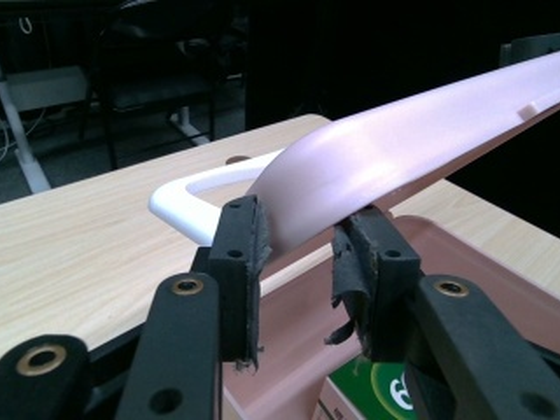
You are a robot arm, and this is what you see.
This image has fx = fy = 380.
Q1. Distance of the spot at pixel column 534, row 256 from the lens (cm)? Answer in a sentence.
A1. The distance between the lens and the spot at pixel column 534, row 256 is 48.7 cm.

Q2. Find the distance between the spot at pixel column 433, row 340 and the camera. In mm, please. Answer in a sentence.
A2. From where the picture was taken, the spot at pixel column 433, row 340 is about 63 mm away.

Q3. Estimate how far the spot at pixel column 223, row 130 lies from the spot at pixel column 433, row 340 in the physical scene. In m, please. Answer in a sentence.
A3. The distance from the spot at pixel column 433, row 340 to the spot at pixel column 223, row 130 is 2.097 m.

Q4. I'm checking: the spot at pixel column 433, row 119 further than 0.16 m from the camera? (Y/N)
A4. N

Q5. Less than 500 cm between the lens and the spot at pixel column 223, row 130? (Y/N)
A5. Y

